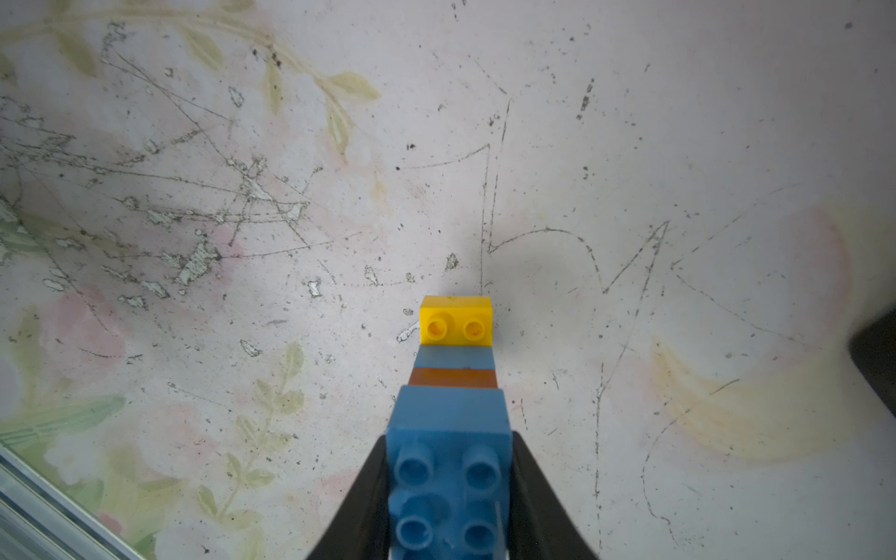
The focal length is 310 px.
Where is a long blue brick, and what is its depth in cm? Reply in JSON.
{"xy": [434, 356], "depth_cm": 12.8}
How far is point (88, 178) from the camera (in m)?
0.197
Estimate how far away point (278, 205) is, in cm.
19.1
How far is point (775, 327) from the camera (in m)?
0.183
